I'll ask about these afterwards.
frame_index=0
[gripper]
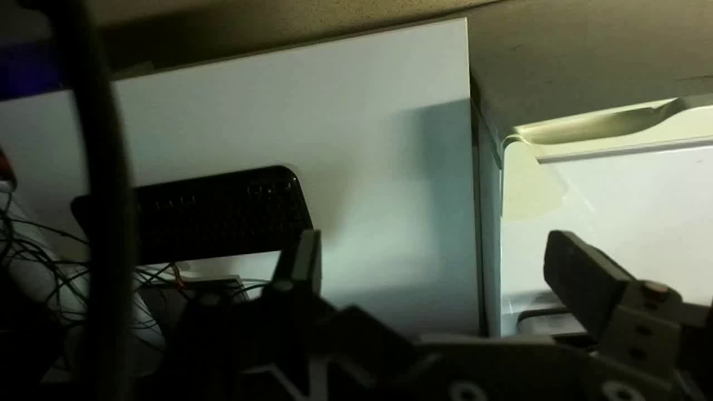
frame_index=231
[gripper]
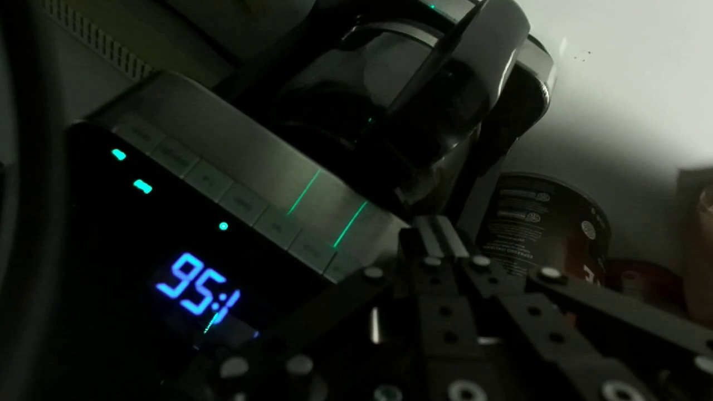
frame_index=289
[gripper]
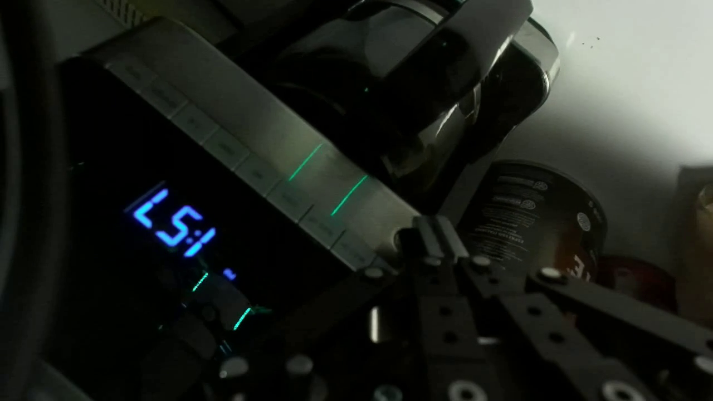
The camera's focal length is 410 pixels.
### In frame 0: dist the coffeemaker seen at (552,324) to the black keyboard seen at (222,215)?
57.2 cm

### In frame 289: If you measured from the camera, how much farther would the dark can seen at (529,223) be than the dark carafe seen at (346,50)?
9.1 cm

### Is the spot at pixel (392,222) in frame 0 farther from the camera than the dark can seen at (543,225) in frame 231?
Yes

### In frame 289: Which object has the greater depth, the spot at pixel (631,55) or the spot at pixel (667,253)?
The spot at pixel (667,253)

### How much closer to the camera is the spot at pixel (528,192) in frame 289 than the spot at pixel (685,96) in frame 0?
9.9 cm

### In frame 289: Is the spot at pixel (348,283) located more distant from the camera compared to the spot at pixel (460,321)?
Yes

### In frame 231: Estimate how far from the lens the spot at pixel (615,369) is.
7.6 cm

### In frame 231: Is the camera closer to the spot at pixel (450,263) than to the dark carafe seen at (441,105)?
Yes

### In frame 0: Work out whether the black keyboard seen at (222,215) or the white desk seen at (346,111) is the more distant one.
The black keyboard

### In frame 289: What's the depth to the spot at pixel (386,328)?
12.1 cm

